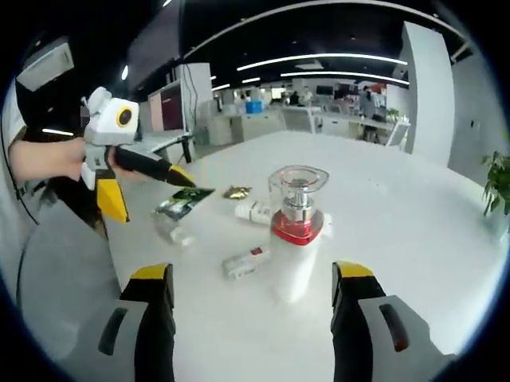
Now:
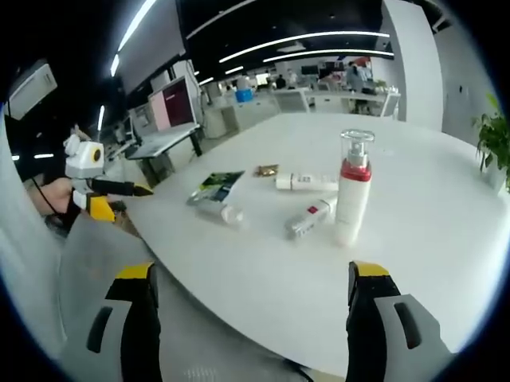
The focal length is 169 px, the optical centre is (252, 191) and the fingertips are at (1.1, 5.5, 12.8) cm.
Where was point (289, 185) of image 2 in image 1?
[248, 215]
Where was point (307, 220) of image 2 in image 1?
[246, 263]
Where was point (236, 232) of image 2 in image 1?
[179, 258]
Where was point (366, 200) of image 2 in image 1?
[312, 258]
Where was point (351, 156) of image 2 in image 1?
[288, 209]
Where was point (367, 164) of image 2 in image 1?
[313, 217]
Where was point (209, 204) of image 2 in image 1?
[164, 220]
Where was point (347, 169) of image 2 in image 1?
[282, 226]
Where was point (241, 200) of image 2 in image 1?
[198, 222]
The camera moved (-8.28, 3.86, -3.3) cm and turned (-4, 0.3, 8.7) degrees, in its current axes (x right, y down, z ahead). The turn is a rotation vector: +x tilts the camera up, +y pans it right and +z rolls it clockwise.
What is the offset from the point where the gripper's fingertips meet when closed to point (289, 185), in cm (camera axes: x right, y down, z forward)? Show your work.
Same point in image 1: (248, 215)
Lens distortion: small
Without the rotation = (248, 215) rotated by (4, -0.3, -8.7) degrees = (250, 204)
Parallax in x = 250 - 289 = -39 px
Pixels from centre = 250 - 252 = -2 px
Depth = (focal length * move right - pixels from centre * move ahead) / parallax = (169 * (-8.28) - (-2) * (-3.3)) / (-39) = (-1399.32 - 6.6) / (-39) = -1405.92 / (-39) = 36.0 cm
Right of the camera ~ 8.1 cm
Down from the camera ~ -1.3 cm
Offset = (right, down, depth) - fingertips = (8.1, -1.3, 36.0) - (1.1, 5.5, 12.8) = (7.0, -6.8, 23.2) cm
Between the fingers? no
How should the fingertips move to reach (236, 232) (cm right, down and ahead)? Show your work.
Same point in image 1: (179, 258)
Lens distortion: too large to triangulate
Estimated depth ~ 30.6 cm
Right of the camera ~ -3.0 cm
Down from the camera ~ 7.6 cm
Offset = (right, down, depth) - fingertips = (-3.0, 7.6, 30.6) - (1.1, 5.5, 12.8) = (-4.1, 2.1, 17.8) cm
Between the fingers? no
